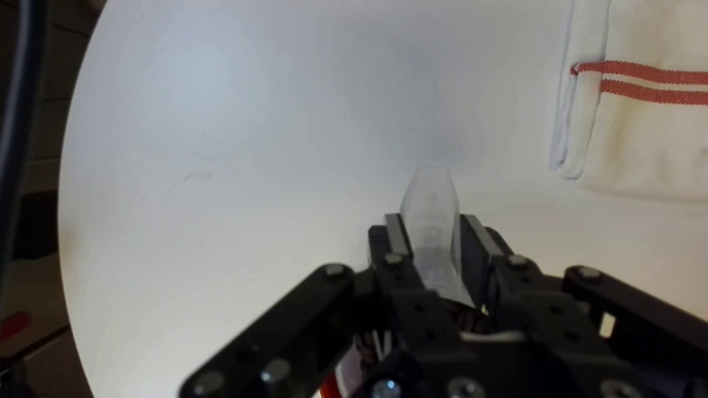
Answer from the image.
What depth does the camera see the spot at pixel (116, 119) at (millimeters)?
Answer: 393 mm
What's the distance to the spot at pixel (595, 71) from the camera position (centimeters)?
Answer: 32.0 cm
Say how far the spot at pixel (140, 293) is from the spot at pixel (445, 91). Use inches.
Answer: 14.3 in
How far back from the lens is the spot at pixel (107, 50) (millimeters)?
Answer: 383 mm
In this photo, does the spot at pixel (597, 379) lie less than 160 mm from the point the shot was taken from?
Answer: yes
